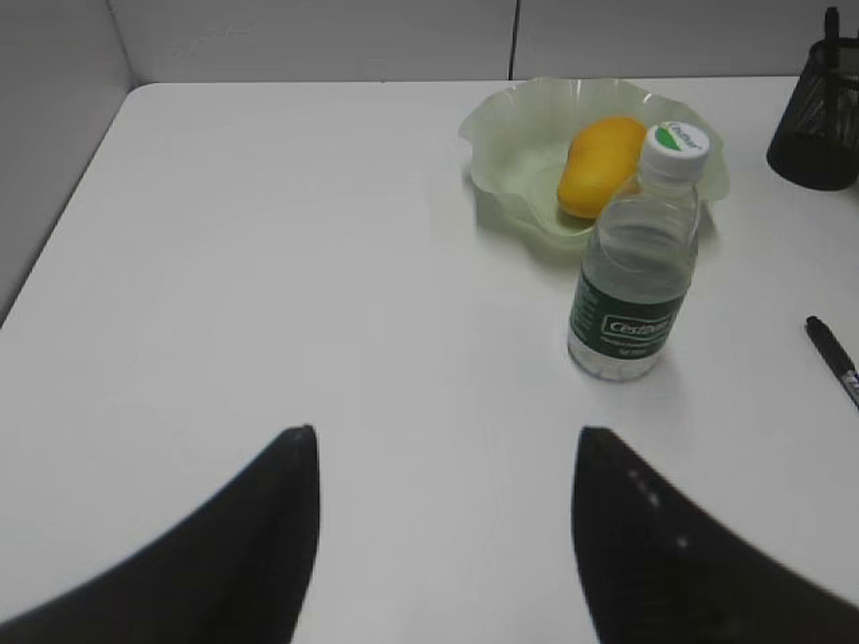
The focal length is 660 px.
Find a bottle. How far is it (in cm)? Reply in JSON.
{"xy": [642, 244], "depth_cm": 35.5}
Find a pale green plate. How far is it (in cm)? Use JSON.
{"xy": [520, 133], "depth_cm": 59.3}
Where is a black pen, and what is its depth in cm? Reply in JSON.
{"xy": [819, 332], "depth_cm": 45.6}
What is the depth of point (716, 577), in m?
0.072
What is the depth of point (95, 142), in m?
0.608
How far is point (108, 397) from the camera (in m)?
0.419
